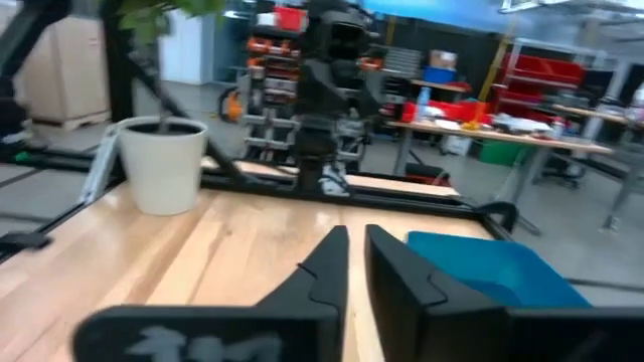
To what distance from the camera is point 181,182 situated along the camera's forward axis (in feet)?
1.674

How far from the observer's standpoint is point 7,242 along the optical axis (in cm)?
40.3

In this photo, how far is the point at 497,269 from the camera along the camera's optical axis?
472 millimetres

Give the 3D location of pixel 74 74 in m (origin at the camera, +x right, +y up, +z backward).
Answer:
(-2.577, 1.121, -3.335)

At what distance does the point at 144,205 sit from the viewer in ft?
1.688

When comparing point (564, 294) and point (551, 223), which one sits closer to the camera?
point (564, 294)

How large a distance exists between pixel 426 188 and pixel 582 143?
2.572 meters

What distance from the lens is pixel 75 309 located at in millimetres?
333

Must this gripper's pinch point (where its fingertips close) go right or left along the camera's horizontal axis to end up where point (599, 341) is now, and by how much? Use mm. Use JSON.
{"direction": "right", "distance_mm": 19}

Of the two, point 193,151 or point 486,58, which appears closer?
point 193,151

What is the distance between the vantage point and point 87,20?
335.2cm

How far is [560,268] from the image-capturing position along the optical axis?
2.208m

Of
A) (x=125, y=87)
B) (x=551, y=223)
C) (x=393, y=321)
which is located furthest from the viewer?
(x=551, y=223)

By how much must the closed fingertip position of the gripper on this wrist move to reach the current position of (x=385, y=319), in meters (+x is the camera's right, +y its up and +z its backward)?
(0.005, -0.015, 0.029)

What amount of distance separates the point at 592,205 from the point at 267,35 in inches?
148.95

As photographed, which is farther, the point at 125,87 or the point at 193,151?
the point at 125,87

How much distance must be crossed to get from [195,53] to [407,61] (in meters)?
3.389

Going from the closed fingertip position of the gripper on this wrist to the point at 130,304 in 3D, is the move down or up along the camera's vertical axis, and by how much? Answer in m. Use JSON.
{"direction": "down", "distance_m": 0.113}

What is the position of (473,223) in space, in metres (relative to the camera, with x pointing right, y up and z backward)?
(0.307, -0.084, -0.662)

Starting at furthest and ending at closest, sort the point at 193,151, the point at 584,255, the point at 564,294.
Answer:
the point at 584,255, the point at 193,151, the point at 564,294

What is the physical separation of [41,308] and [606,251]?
11.059 ft

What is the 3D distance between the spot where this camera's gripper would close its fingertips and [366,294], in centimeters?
33.8

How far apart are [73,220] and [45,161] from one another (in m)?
0.235

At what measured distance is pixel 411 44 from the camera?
4.127 metres

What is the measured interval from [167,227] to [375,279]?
480 mm

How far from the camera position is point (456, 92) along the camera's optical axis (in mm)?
3767

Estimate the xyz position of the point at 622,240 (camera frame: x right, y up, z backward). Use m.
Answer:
(2.574, -0.499, -2.769)
